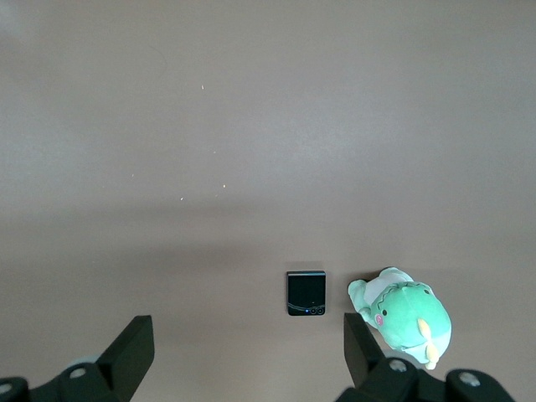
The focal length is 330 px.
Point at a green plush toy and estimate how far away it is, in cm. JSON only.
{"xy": [400, 306], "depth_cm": 44.9}
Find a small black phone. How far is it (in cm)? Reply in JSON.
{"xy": [306, 285], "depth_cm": 60.3}
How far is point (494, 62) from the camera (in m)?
0.57
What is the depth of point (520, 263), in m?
0.61
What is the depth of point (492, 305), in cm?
62.4
